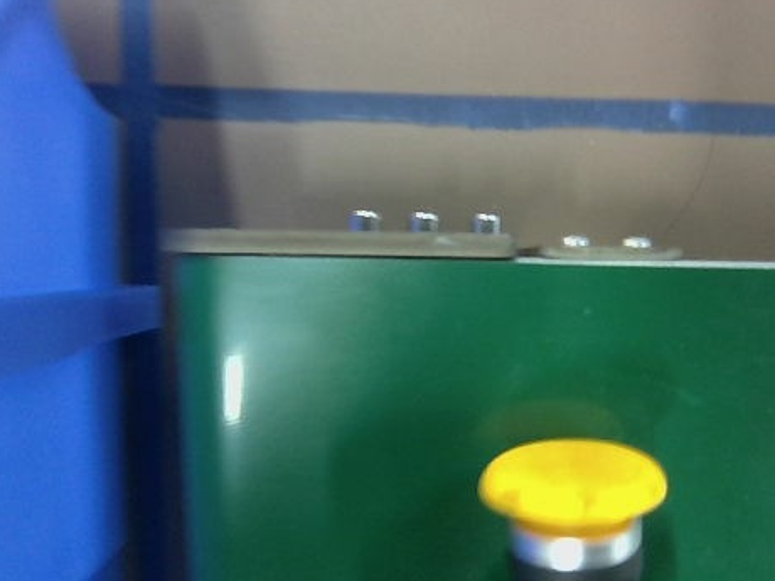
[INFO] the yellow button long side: 40mm
